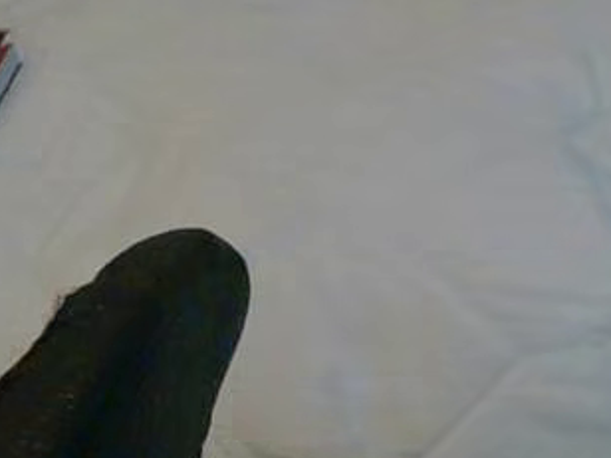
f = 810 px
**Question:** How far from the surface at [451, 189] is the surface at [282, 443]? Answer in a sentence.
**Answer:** The surface at [451, 189] lies at a distance from the surface at [282, 443] of about 144mm.

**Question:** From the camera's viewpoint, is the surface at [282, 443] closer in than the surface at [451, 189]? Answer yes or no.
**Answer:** Yes.

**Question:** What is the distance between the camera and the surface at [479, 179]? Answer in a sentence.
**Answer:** The z-distance from the camera to the surface at [479, 179] is 383mm.

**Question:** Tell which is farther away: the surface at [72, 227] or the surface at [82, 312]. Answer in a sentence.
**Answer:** In this photo, of the surface at [72, 227] and the surface at [82, 312], the more distant one is the surface at [72, 227].

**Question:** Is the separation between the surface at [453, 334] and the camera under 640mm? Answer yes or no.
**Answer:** Yes.

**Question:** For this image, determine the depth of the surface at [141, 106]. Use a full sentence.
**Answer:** The camera's distance to the surface at [141, 106] comes out to 463mm.

